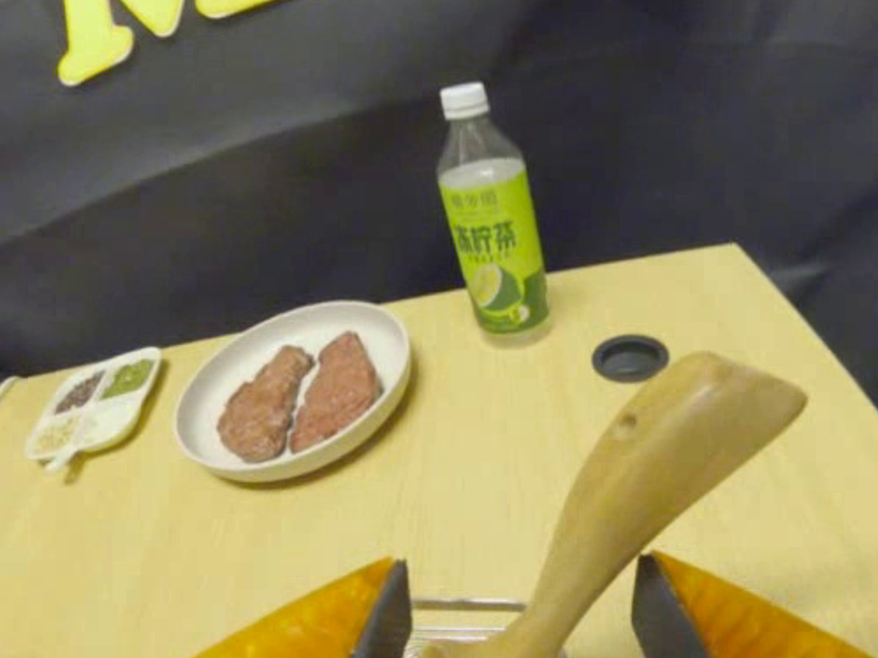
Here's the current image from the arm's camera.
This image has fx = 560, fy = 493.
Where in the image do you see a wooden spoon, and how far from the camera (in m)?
(613,495), 0.112 m

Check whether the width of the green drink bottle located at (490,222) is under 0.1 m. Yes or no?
yes

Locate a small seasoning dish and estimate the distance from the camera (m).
(94,402), 0.461 m

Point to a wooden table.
(507,442)

